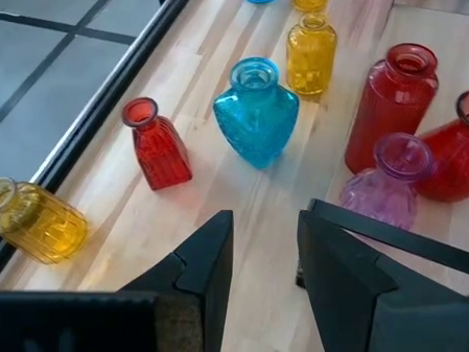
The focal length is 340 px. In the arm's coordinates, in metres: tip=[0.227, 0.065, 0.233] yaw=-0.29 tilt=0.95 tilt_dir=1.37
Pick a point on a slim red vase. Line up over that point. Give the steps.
Slim red vase: at (161, 153)
Going straight down, the gripper lands at: (281, 335)
Gap right in the picture ≈ -0.116 m
Gap up in the picture ≈ 0.167 m
Picture right, in the arm's axes = (cos(yaw), sin(yaw)) = (cos(-0.29), sin(-0.29)) = (0.958, -0.286)
Picture up, in the arm's axes = (-sin(yaw), cos(yaw)) = (0.286, 0.958)
Move = gap right × picture right + gap up × picture up = -0.116 × (0.958, -0.286) + 0.167 × (0.286, 0.958) = (-0.063, 0.193) m
Goal = tip + move = (0.227, 0.065) + (-0.063, 0.193) = (0.164, 0.258) m
Length of the move = √((-0.063)² + 0.193²) = 0.203 m
Lined up already (within 0.02 m)? 0.203 ≥ 0.02, so no
